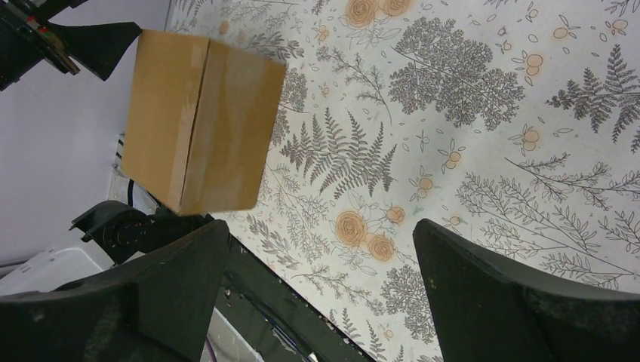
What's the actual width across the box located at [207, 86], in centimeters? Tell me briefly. The box located at [207, 86] is approximately 18.9 cm in width.
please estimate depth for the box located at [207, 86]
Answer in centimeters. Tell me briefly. In camera coordinates, the box located at [207, 86] has a depth of 33.3 cm.
